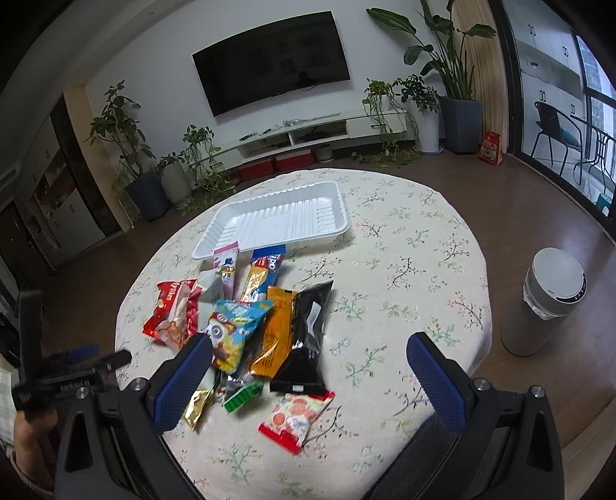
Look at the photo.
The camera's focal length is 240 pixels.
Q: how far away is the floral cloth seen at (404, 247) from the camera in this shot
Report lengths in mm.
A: 307
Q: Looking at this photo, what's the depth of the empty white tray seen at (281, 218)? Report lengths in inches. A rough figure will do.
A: 17
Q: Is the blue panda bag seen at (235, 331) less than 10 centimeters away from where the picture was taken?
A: no
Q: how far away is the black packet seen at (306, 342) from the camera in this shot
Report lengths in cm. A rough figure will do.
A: 20
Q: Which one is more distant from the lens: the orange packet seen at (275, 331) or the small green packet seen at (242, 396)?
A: orange packet
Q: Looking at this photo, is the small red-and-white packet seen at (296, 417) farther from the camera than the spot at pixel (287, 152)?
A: no
